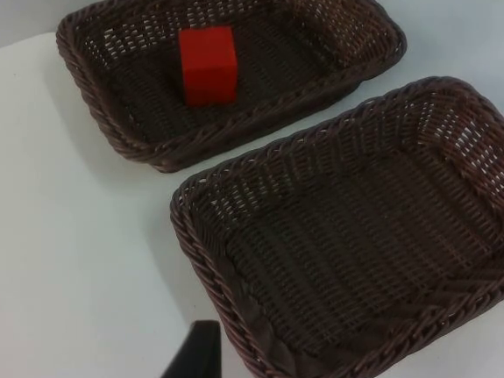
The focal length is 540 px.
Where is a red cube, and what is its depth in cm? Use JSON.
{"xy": [208, 63], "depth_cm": 48.3}
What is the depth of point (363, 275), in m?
0.442
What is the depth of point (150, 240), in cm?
47.1
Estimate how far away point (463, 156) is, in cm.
49.0
